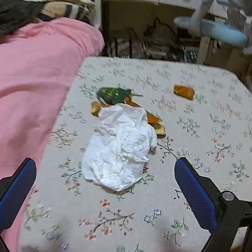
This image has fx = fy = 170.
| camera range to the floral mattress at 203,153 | 25.8 cm |
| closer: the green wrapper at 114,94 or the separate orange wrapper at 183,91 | The green wrapper |
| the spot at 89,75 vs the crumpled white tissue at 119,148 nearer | The crumpled white tissue at 119,148 |
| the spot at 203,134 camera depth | 28.9 cm |
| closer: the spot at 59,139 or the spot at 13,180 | The spot at 13,180 |
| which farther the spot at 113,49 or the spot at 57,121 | The spot at 113,49 |
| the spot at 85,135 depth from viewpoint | 26.3 cm |
